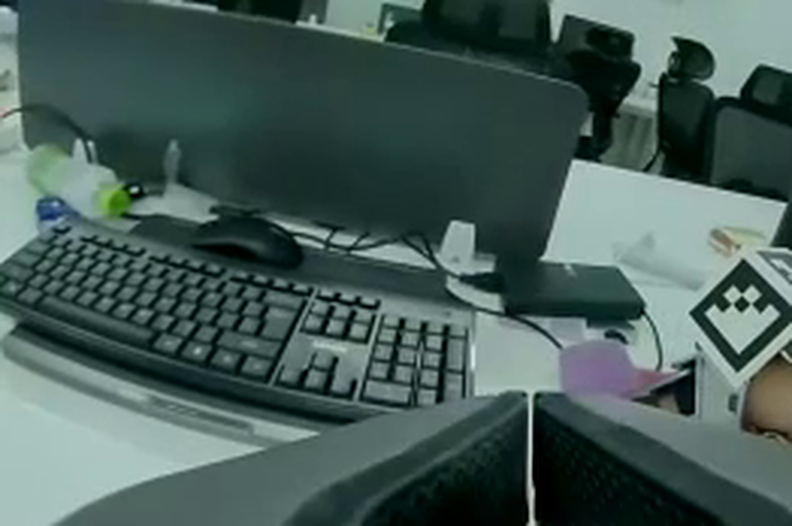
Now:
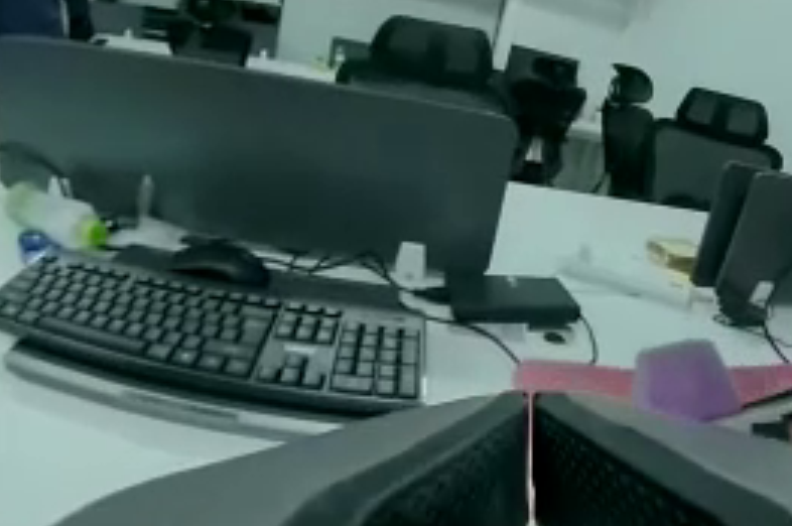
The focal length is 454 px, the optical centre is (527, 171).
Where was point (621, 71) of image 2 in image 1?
[681, 44]
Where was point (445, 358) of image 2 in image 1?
[494, 359]
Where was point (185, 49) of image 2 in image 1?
[231, 11]
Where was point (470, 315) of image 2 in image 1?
[522, 307]
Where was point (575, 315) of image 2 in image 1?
[639, 312]
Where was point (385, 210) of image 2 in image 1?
[433, 184]
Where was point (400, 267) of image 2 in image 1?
[447, 249]
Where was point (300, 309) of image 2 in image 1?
[333, 298]
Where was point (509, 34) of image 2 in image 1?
[562, 4]
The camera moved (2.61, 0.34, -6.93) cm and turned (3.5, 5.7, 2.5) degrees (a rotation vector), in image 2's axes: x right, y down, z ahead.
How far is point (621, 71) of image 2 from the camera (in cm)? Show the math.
Same point in image 1: (681, 44)
Lens distortion: small
Without the rotation = (681, 44) rotated by (-3.5, -5.7, -2.5) degrees = (625, 71)
Shift in x = 625 - 621 = 4 px, too small to triangulate
Estimated depth ≈ 212.9 cm
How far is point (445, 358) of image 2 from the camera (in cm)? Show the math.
Same point in image 1: (494, 359)
Lens distortion: too large to triangulate
Estimated depth ≈ 48.6 cm
